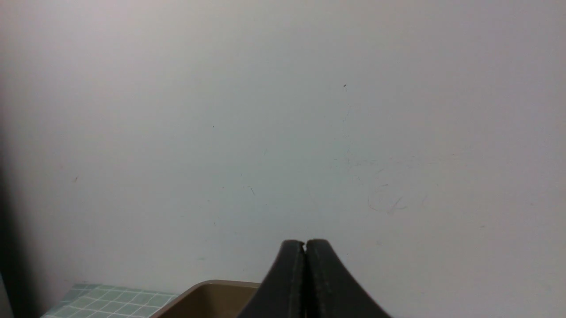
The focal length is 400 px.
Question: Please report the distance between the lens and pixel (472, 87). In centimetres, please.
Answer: 55.4 cm

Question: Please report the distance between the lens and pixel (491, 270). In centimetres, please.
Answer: 60.6 cm

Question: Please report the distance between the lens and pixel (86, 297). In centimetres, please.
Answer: 94.9 cm

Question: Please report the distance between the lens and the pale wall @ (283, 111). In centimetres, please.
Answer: 66.5 cm

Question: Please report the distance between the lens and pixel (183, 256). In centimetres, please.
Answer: 84.1 cm

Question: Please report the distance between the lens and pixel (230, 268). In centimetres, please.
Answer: 79.9 cm

